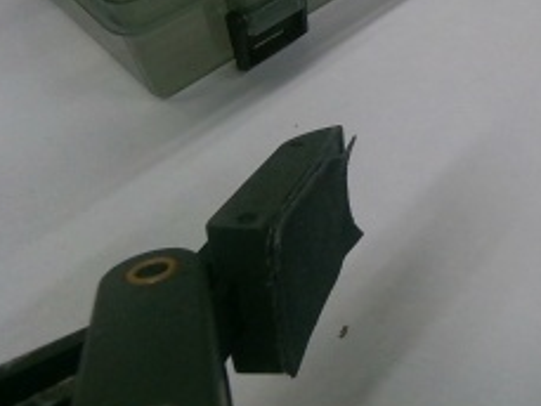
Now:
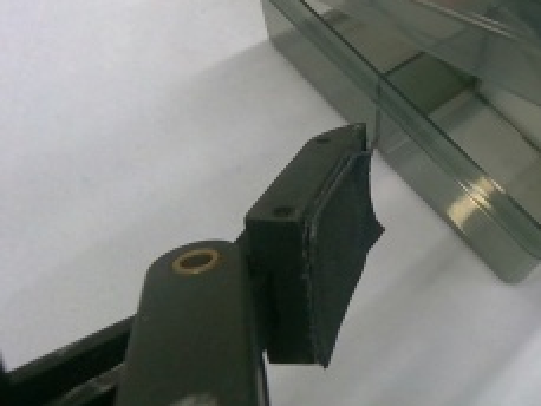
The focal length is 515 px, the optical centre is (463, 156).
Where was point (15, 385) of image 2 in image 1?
on the gripper
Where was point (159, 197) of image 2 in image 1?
out of view
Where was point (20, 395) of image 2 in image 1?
on the gripper
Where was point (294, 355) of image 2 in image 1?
on the gripper
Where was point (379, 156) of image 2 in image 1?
out of view
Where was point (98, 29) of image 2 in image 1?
out of view
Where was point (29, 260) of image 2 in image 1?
out of view
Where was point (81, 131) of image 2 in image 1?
out of view
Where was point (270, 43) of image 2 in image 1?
out of view
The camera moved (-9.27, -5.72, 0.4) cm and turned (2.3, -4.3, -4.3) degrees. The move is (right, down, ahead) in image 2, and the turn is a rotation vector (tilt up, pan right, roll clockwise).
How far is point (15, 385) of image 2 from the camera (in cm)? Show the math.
Same point in image 1: it moves with the camera, so can't triangulate
Estimated depth ≈ 5.7 cm
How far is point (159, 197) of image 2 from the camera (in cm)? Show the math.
Same point in image 1: out of view, so can't triangulate
Estimated depth ≈ 15.3 cm
